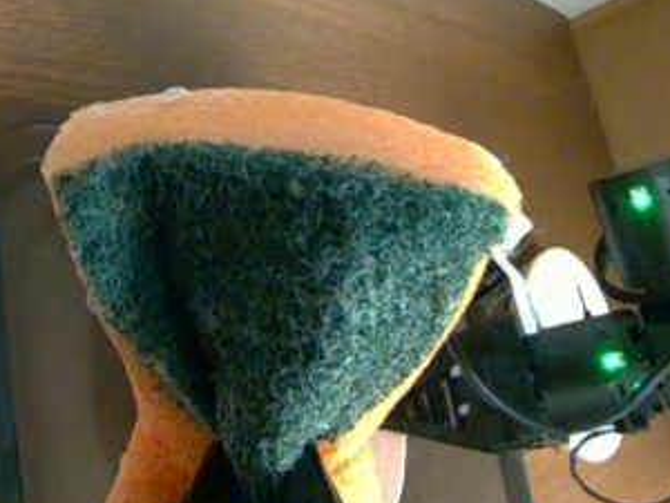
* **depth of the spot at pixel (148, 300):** 91 millimeters
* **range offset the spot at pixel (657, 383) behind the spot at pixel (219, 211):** 272 millimeters
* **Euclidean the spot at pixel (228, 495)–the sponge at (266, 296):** 24 millimeters
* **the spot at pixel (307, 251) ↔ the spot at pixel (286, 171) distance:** 10 millimeters
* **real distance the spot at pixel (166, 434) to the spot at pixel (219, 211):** 31 millimeters
